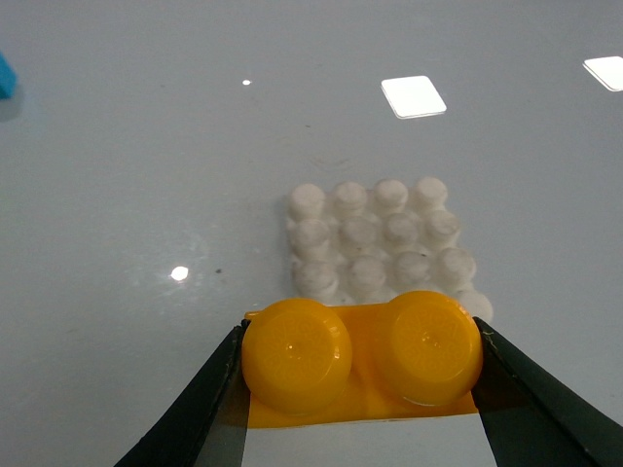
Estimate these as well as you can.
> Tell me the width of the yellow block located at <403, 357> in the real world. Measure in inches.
~1.1 in.
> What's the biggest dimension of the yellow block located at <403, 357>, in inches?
~2.1 in.
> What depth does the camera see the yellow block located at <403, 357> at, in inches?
~3.5 in.
